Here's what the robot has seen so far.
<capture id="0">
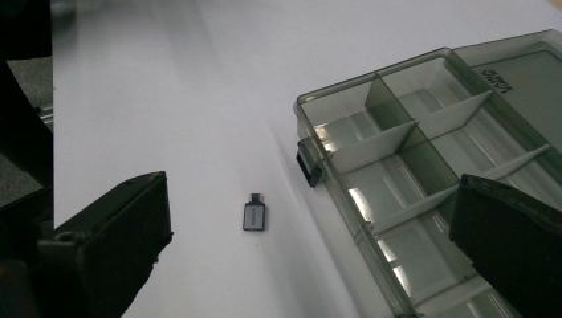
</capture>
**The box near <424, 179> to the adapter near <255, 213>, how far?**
12.0 centimeters

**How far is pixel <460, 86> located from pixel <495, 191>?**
19.0 centimeters

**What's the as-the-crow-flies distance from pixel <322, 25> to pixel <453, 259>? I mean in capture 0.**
24.4 centimeters

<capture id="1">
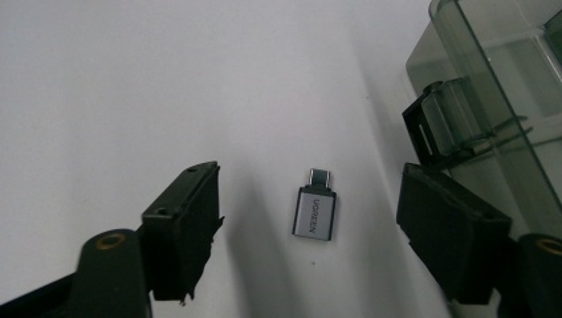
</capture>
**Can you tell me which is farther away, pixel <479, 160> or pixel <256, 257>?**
pixel <256, 257>

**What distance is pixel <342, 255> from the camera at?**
10.9 centimeters

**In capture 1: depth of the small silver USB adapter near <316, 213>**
10.8 centimeters

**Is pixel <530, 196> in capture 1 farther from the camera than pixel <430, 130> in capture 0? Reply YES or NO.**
NO

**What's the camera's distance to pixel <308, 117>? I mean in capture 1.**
12.5 centimeters

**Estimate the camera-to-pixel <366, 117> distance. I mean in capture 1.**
12.4 centimeters

